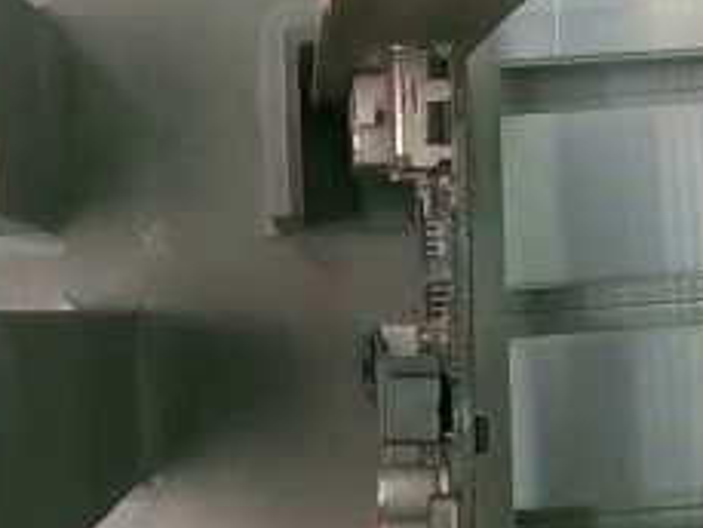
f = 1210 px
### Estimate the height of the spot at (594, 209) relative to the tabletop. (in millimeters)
0 millimeters

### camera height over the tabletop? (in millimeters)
216 millimeters

